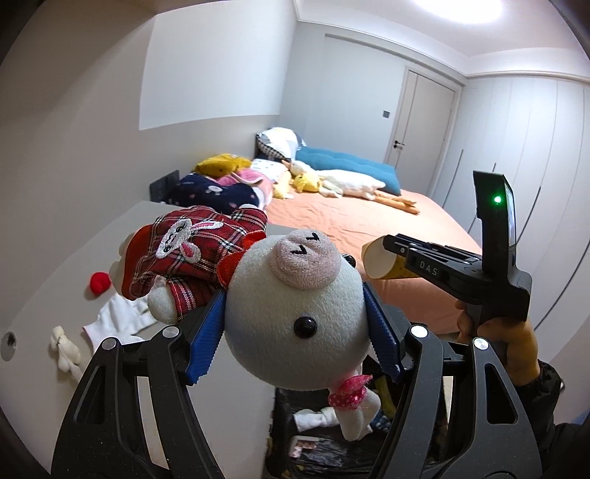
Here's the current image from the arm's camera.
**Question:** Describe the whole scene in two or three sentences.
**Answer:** A black gripper with blue pads holds a white plush toy with a pink snout upside down in a bedroom, above a grey surface with a few small items on it. Behind it is a bed with peach bedding, piled with pillows and soft toys, near a pale door and white panelled wall. On the right, a gloved hand holds another black gripper device with a green light.

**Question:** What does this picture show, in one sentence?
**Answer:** It shows a gripper holding a white plush toy in a bedroom, with a bed covered in pillows and soft toys in the background.

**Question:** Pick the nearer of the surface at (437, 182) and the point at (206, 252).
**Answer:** the point at (206, 252)

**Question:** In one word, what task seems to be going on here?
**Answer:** Tidying

